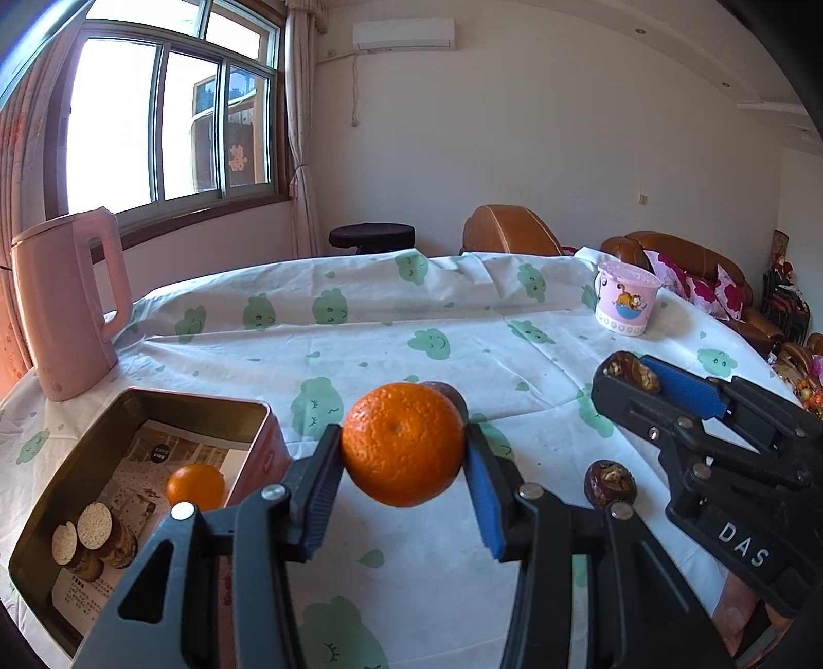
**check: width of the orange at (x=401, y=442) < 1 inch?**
nope

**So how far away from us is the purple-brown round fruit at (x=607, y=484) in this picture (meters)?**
0.150 meters

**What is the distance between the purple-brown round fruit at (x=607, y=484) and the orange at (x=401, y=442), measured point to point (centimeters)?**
14.5 centimeters

